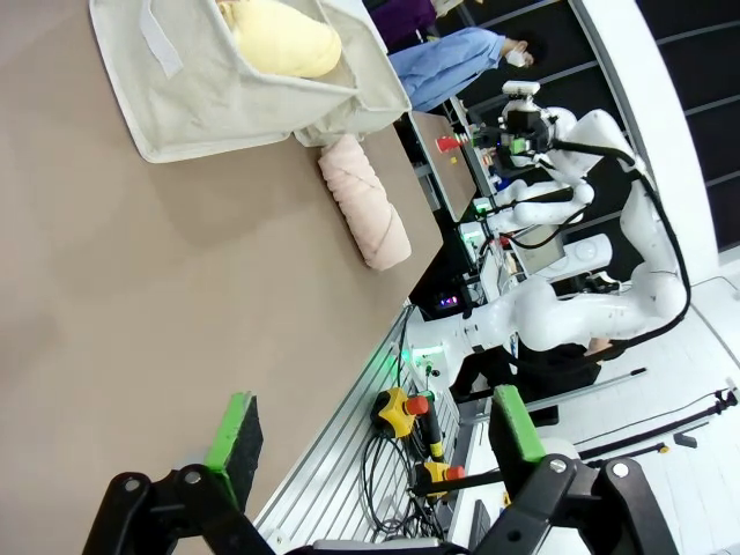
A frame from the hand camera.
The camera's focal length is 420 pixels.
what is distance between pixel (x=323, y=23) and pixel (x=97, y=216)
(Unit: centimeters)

36.3cm

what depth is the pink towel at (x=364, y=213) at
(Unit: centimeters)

62.7cm

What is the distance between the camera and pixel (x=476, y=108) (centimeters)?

406.0cm

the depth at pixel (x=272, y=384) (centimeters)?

40.1cm

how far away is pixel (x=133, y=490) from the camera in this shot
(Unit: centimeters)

8.4cm

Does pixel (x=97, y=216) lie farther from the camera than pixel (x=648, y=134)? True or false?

false

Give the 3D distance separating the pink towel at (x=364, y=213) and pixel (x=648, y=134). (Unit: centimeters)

398.4cm

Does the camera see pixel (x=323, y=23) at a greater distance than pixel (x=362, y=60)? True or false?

false

